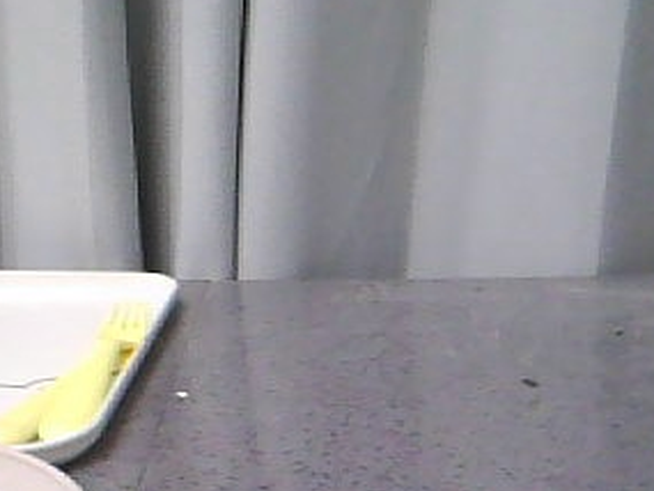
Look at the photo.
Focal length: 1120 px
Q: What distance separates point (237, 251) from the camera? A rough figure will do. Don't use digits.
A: Seven hundred seventeen millimetres
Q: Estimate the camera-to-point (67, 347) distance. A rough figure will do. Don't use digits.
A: Five hundred eighty-four millimetres
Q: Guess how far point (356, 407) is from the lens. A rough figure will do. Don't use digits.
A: Four hundred ninety-four millimetres
